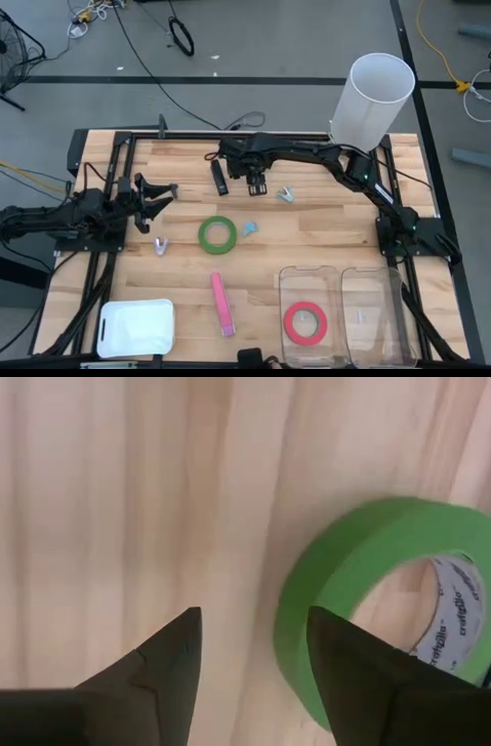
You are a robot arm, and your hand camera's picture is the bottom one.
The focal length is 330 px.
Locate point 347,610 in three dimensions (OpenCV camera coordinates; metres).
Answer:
(0.041, 0.020, 0.136)

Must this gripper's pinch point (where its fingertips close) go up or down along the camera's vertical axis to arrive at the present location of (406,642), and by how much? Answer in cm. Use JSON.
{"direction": "down", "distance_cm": 2.7}

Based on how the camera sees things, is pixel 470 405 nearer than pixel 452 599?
Yes

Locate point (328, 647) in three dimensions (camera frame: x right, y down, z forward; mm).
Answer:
(22, 22, 88)

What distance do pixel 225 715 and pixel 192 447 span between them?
0.127 m

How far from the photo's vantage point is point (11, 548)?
0.355 feet

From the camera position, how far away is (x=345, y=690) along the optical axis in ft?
0.263

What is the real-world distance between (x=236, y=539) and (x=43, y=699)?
0.107 m

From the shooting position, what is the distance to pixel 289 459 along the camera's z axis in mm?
132

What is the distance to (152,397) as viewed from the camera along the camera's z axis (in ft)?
0.356

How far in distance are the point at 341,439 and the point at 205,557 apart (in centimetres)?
7.3

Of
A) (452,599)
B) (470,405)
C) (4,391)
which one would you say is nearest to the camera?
(4,391)

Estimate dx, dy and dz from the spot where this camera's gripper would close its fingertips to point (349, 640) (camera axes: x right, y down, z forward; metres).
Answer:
(0.021, 0.000, -0.029)

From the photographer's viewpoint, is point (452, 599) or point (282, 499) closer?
point (282, 499)

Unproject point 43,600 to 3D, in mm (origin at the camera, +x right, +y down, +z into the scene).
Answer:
(-74, 15, 117)

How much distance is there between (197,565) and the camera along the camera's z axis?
0.438 ft

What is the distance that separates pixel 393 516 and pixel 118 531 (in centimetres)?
10.5

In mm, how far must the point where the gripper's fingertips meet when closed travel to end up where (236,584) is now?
35

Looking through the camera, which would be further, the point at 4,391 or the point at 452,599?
the point at 452,599

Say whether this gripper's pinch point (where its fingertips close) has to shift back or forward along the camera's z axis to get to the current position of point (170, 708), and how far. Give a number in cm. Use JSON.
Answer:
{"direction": "back", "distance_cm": 4.6}

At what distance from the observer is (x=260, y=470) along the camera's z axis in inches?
5.09

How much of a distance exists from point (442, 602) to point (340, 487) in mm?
94

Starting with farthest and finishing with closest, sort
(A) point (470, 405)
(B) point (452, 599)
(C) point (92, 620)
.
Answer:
1. (B) point (452, 599)
2. (A) point (470, 405)
3. (C) point (92, 620)

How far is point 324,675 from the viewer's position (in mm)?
91

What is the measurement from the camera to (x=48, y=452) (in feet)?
0.339

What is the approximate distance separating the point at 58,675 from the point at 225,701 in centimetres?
7.7

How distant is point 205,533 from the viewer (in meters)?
0.130
